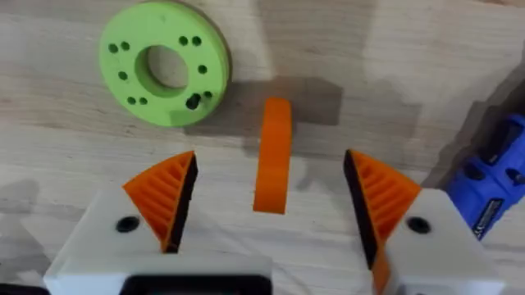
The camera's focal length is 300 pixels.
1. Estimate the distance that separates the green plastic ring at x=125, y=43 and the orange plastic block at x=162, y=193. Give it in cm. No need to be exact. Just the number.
14
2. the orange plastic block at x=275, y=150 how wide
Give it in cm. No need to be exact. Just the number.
2
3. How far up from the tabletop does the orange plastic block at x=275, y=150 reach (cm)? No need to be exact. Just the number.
9
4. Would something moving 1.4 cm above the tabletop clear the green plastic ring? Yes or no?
No.
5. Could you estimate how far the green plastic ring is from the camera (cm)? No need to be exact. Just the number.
20
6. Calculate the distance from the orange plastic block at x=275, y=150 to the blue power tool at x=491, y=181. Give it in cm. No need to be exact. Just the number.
17
